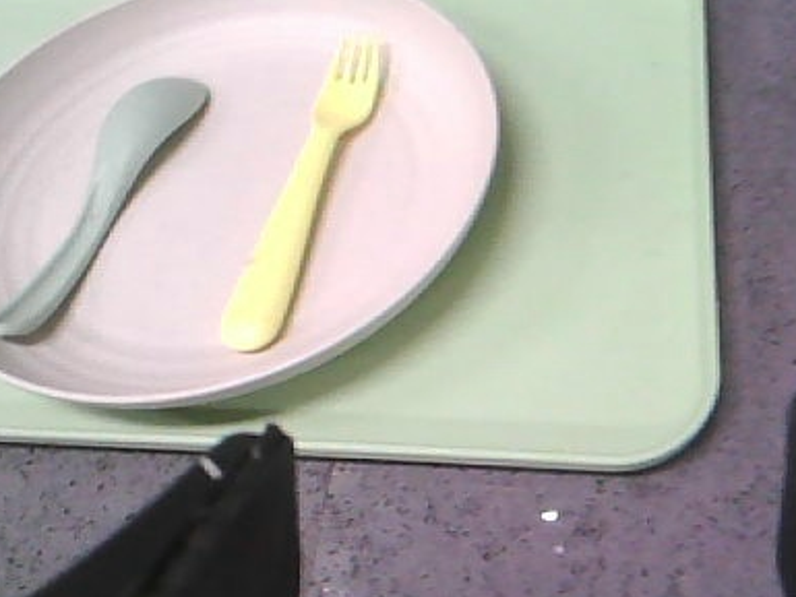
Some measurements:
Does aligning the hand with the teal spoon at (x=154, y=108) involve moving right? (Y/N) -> N
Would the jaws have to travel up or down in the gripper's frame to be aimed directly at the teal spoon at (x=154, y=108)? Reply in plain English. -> The gripper should go down.
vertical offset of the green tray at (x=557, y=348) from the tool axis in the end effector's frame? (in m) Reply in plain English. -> The gripper should go 0.095 m down.
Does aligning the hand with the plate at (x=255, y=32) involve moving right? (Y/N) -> N
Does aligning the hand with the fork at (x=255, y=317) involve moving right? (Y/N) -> N
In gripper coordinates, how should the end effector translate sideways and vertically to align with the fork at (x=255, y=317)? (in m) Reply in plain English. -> You'd move 0.098 m left and 0.091 m down.
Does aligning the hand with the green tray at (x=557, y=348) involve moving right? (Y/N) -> Y
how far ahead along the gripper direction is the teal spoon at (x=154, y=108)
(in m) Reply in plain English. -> Roughly 0.320 m ahead of the tips.
